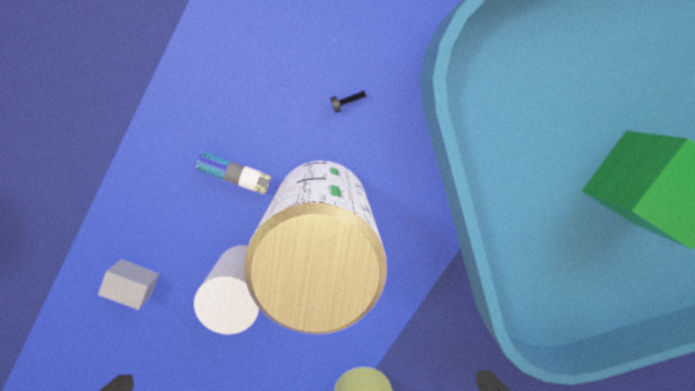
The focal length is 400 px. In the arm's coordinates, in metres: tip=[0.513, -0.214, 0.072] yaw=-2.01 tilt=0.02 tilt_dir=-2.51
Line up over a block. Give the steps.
Block: at (128, 284)
Going straight down, the gripper lands at: (314, 291)
Gap right in the image ≈ -0.138 m
Gap up in the image ≈ -0.046 m
Image right, in the arm's axes = (cos(yaw), sin(yaw)) = (cos(-2.01), sin(-2.01)) = (-0.425, -0.905)
Image up, in the arm's axes = (-sin(yaw), cos(yaw)) = (0.905, -0.425)
Move = gap right × image right + gap up × image up = -0.138 × (-0.425, -0.905) + (-0.046) × (0.905, -0.425) = (0.017, 0.144) m
New position = tip + move = (0.513, -0.214) + (0.017, 0.144) = (0.530, -0.070) m
Distance to move = √(0.017² + 0.144²) = 0.145 m
Lined up before the move (within 0.02 m)? 0.145 ≥ 0.02, so no
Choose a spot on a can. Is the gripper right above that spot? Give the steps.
Can: at (316, 252)
Going straight down, the gripper lands at: (314, 291)
Gap right in the image ≈ 0.001 m
Gap up in the image ≈ 0.018 m
Image right, in the arm's axes = (cos(yaw), sin(yaw)) = (cos(-2.01), sin(-2.01)) = (-0.425, -0.905)
Image up, in the arm's axes = (-sin(yaw), cos(yaw)) = (0.905, -0.425)
Move = gap right × image right + gap up × image up = 0.001 × (-0.425, -0.905) + 0.018 × (0.905, -0.425) = (0.016, -0.009) m
New position = tip + move = (0.513, -0.214) + (0.016, -0.009) = (0.529, -0.223) m
Distance to move = √(0.016² + (-0.009)²) = 0.018 m
Lined up (within 0.02 m)? 0.018 < 0.02, so yes
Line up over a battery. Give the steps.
Battery: at (234, 173)
Going straight down, the gripper lands at: (314, 291)
Gap right in the image ≈ -0.060 m
Gap up in the image ≈ 0.034 m
Image right, in the arm's axes = (cos(yaw), sin(yaw)) = (cos(-2.01), sin(-2.01)) = (-0.425, -0.905)
Image up, in the arm's axes = (-sin(yaw), cos(yaw)) = (0.905, -0.425)
Move = gap right × image right + gap up × image up = -0.060 × (-0.425, -0.905) + 0.034 × (0.905, -0.425) = (0.056, 0.040) m
New position = tip + move = (0.513, -0.214) + (0.056, 0.040) = (0.569, -0.174) m
Distance to move = √(0.056² + 0.040²) = 0.069 m
Lined up before the move (within 0.02 m)? 0.069 ≥ 0.02, so no
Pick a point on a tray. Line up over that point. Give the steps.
Tray: at (538, 163)
Going straight down, the gripper lands at: (314, 291)
Gap right in the image ≈ 0.160 m
Gap up in the image ≈ 0.039 m
Image right, in the arm's axes = (cos(yaw), sin(yaw)) = (cos(-2.01), sin(-2.01)) = (-0.425, -0.905)
Image up, in the arm's axes = (-sin(yaw), cos(yaw)) = (0.905, -0.425)
Move = gap right × image right + gap up × image up = 0.160 × (-0.425, -0.905) + 0.039 × (0.905, -0.425) = (-0.033, -0.161) m
New position = tip + move = (0.513, -0.214) + (-0.033, -0.161) = (0.480, -0.375) m
Distance to move = √((-0.033)² + (-0.161)²) = 0.164 m
Lined up before the move (within 0.02 m)? 0.164 ≥ 0.02, so no
